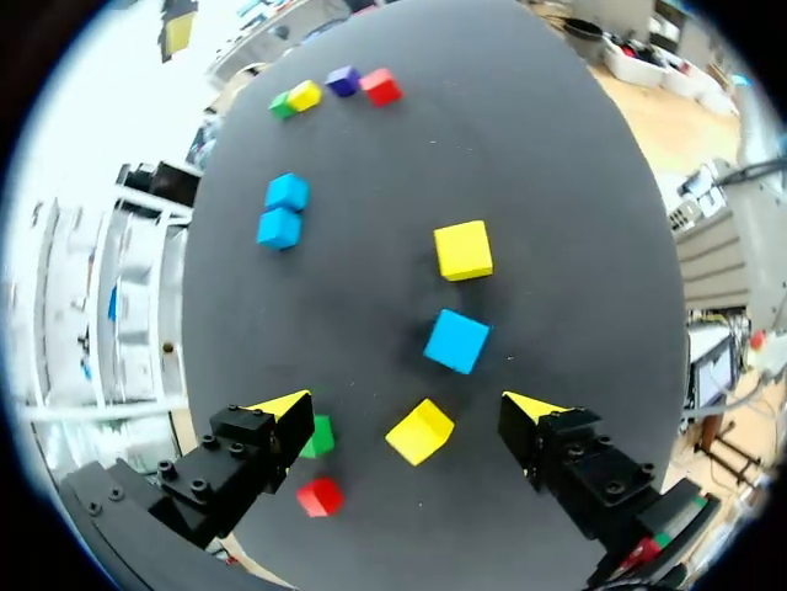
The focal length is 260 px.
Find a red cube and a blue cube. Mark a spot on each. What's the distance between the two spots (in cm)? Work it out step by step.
Red cube: at (378, 85), depth ≈ 19.2 cm
Blue cube: at (458, 337), depth ≈ 14.9 cm
Offset in the image plane ≈ 24.5 cm
Depth offset = 19.2 − 14.9 = 4.3 cm
Distance = √(offset in the image plane² + depth offset²) = √(24.5² + 4.3²) = 24.9 cm
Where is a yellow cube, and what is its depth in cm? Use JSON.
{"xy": [424, 430], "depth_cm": 14.9}
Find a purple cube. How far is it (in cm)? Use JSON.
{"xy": [340, 83], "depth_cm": 22.0}
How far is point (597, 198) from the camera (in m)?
0.145
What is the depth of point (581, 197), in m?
0.150
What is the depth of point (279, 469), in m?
0.067
